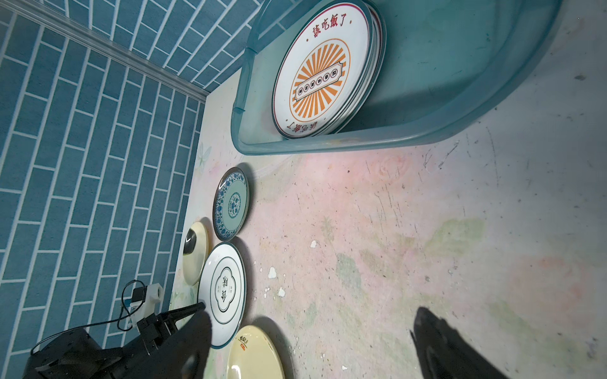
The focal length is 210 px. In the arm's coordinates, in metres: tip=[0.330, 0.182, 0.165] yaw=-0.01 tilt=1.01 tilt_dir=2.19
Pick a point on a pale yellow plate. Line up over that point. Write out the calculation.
Pale yellow plate: pixel (254, 361)
Going straight down, the gripper lands at: (419, 290)
Error right in the image ≈ -0.264 m
Error up in the image ≈ -0.120 m
Image right, in the arm's axes = (cos(yaw), sin(yaw)) = (cos(-0.01), sin(-0.01)) = (1.000, -0.010)
Image up, in the arm's axes = (-sin(yaw), cos(yaw)) = (0.010, 1.000)
Move = error right * image right + error up * image up = -0.264 * (1.000, -0.010) + (-0.120) * (0.010, 1.000) = (-0.265, -0.117) m
Goal = tip + move = (0.330, 0.182) + (-0.265, -0.117) = (0.065, 0.065) m
Distance to move = sqrt((-0.265)^2 + (-0.117)^2) = 0.290 m
Lined up before the move (within 0.02 m)? 0.290 >= 0.02, so no
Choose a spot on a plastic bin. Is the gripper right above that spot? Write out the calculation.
Plastic bin: pixel (464, 49)
Going straight down, the gripper lands at: (419, 290)
Error right in the image ≈ 0.072 m
Error up in the image ≈ 0.215 m
Image right, in the arm's axes = (cos(yaw), sin(yaw)) = (cos(-0.01), sin(-0.01)) = (1.000, -0.010)
Image up, in the arm's axes = (-sin(yaw), cos(yaw)) = (0.010, 1.000)
Move = error right * image right + error up * image up = 0.072 * (1.000, -0.010) + 0.215 * (0.010, 1.000) = (0.074, 0.214) m
Goal = tip + move = (0.330, 0.182) + (0.074, 0.214) = (0.404, 0.396) m
Distance to move = sqrt(0.074^2 + 0.214^2) = 0.226 m
Lined up (within 0.02 m)? 0.226 >= 0.02, so no
